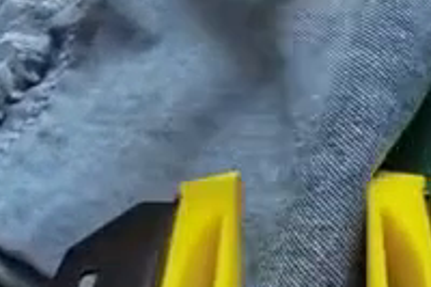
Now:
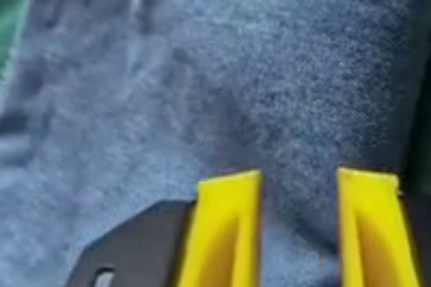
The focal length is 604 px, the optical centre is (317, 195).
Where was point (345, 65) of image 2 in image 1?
moved
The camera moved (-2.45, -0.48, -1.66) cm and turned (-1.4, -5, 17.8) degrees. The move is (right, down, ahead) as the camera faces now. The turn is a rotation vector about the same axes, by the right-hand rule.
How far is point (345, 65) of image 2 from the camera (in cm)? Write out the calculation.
Match in image 1: it moved, so can't triangulate
Depth by eye ≈ 23.0 cm
